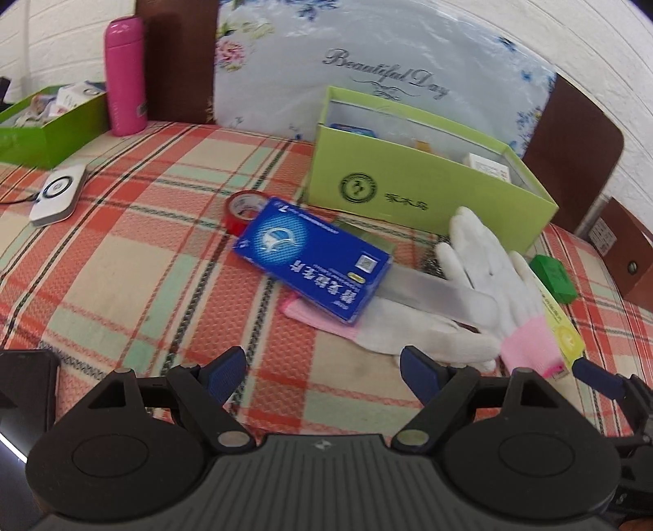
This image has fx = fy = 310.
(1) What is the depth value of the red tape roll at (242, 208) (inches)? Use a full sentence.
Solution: From where the picture was taken, the red tape roll at (242, 208) is about 10.1in away.
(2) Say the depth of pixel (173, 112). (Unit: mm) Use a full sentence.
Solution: Seen from the camera, pixel (173, 112) lies at a depth of 398mm.
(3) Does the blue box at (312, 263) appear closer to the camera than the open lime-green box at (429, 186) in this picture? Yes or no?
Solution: yes
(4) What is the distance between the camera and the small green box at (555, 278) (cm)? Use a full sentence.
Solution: The small green box at (555, 278) has a depth from the camera of 29.2cm.
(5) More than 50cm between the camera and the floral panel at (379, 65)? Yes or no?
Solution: no
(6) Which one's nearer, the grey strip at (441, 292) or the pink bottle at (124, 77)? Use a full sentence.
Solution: Of the grey strip at (441, 292) and the pink bottle at (124, 77), the lower depth value goes to the grey strip.
